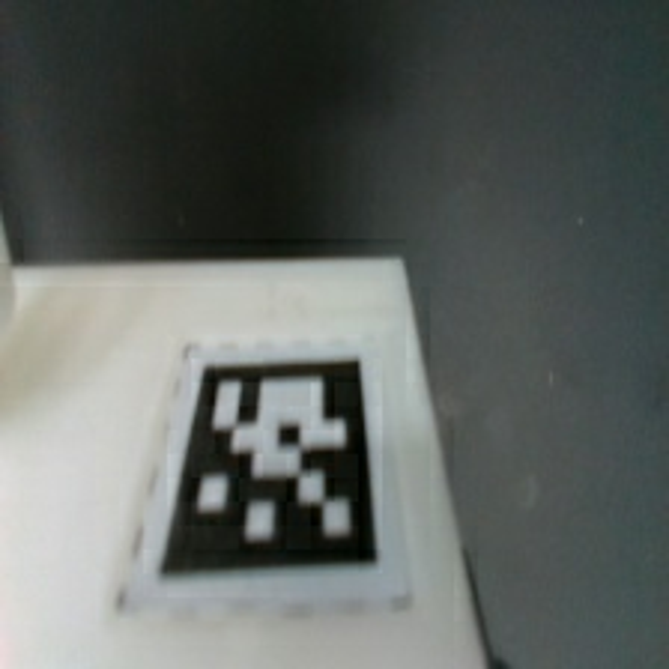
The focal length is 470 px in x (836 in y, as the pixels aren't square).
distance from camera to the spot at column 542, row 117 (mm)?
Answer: 112 mm
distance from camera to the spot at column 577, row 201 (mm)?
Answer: 118 mm
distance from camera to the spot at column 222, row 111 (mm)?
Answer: 112 mm
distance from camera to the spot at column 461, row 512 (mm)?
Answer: 150 mm
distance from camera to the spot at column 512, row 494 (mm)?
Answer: 147 mm
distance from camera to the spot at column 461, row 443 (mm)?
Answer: 141 mm
